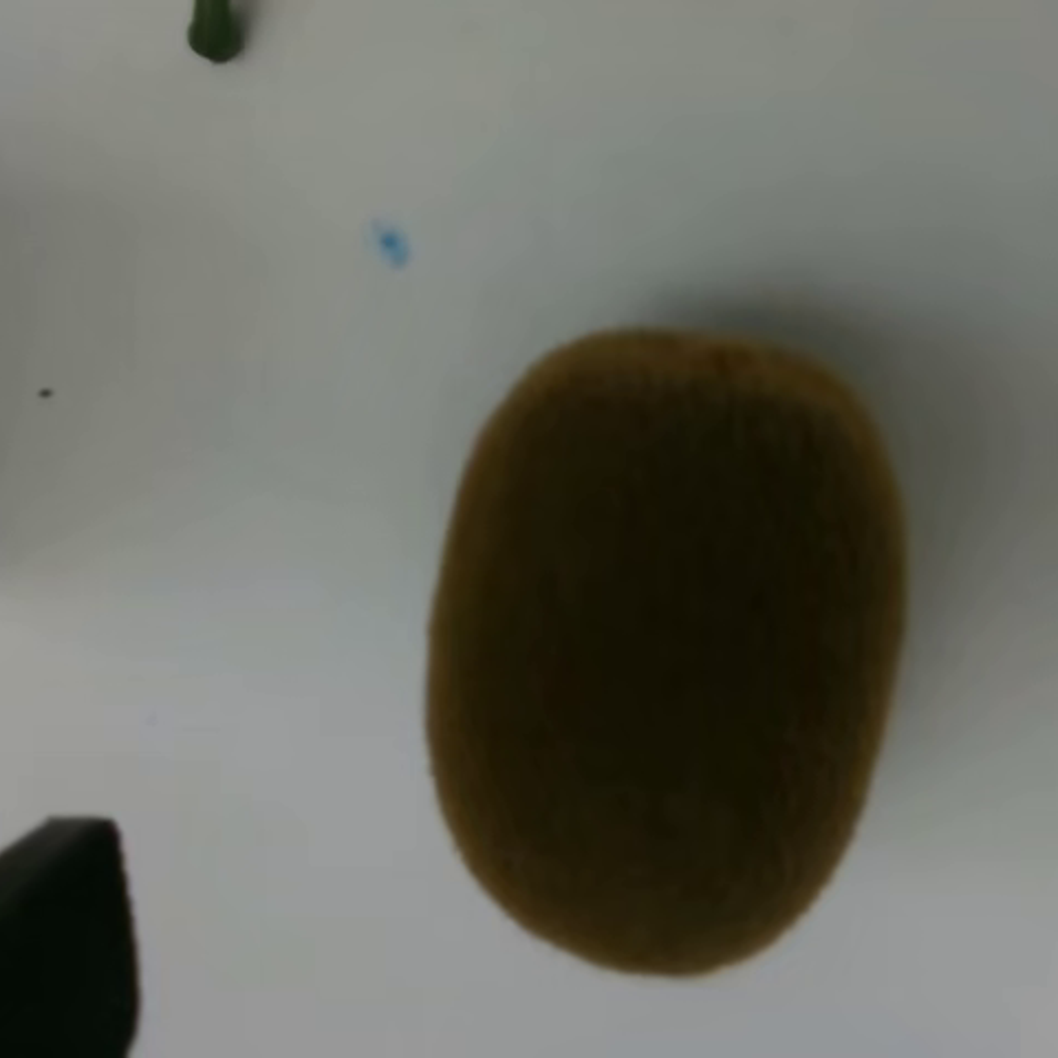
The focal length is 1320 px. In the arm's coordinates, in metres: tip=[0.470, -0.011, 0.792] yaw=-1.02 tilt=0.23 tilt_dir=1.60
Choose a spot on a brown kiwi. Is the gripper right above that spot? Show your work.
Brown kiwi: pixel (662, 649)
Where the gripper would land: (683, 770)
Offset right in the picture ≈ -0.002 m
Offset up in the picture ≈ 0.013 m
Picture right, in the arm's axes = (cos(yaw), sin(yaw)) = (cos(-1.02), sin(-1.02)) = (0.523, -0.852)
Picture up, in the arm's axes = (-sin(yaw), cos(yaw)) = (0.852, 0.523)
Move = offset right × picture right + offset up × picture up = -0.002 × (0.523, -0.852) + 0.013 × (0.852, 0.523) = (0.010, 0.009) m
Goal = tip + move = (0.470, -0.011) + (0.010, 0.009) = (0.480, -0.002) m
Distance to move = √(0.010² + 0.009²) = 0.013 m
Lined up (within 0.02 m)? 0.013 < 0.02, so yes
